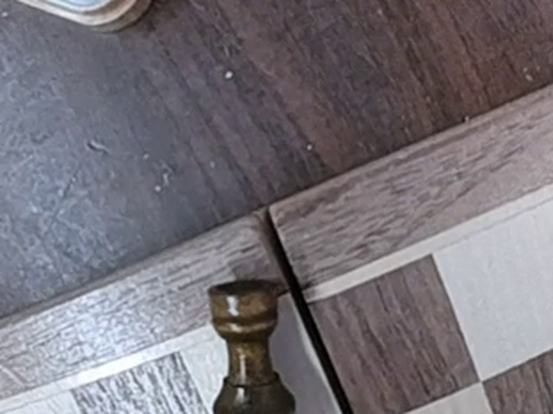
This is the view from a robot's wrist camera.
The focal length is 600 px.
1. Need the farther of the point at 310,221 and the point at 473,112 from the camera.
the point at 473,112
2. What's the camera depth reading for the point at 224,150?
15.0 cm
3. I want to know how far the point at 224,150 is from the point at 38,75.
5.7 cm
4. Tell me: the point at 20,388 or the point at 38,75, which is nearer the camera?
the point at 20,388
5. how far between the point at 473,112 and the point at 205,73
6.8 cm
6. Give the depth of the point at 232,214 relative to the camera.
15.1 cm
